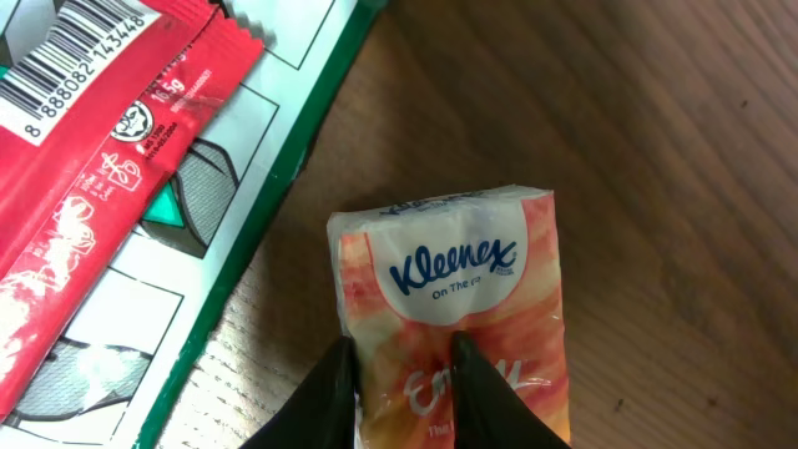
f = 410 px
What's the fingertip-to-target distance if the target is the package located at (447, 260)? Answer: Roughly 1.2 inches.
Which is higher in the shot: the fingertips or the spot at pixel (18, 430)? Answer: The fingertips.
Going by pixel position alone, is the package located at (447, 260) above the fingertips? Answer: Yes.
